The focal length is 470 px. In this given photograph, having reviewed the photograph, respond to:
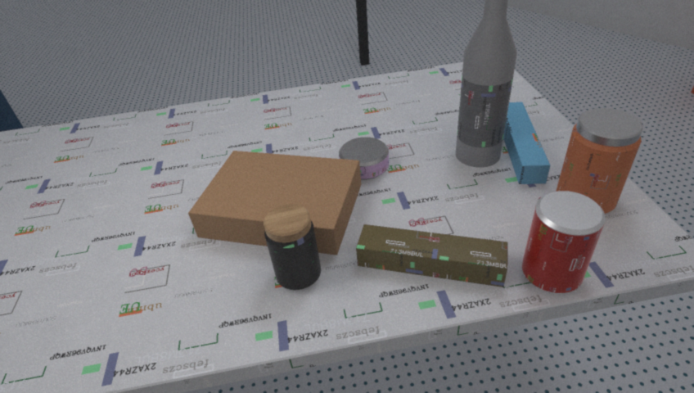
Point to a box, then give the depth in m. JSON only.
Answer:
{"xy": [525, 146], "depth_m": 0.758}

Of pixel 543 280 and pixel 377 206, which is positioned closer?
pixel 543 280

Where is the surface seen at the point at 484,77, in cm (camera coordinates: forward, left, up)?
(68.4, -20.1, 17.4)

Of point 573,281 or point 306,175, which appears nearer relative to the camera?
point 573,281

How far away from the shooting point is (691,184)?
1633 millimetres

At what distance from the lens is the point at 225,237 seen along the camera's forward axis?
692 millimetres

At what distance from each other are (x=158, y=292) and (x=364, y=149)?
1.272ft

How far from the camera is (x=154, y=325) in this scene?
0.592 m

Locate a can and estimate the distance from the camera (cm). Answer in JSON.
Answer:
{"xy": [561, 241], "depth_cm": 52.3}

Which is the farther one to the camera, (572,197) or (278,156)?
(278,156)

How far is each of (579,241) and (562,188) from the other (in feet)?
0.624

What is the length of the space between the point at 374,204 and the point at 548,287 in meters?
0.279

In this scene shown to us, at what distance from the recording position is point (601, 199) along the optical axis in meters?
0.653

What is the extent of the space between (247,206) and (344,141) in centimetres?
27.4

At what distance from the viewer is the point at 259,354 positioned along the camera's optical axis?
1.802 ft

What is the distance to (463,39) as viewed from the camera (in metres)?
2.734

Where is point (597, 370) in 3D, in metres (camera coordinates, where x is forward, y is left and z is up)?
(1.149, -0.613, -0.427)

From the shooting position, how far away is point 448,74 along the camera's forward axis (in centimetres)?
105.6

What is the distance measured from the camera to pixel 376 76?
107.5 cm
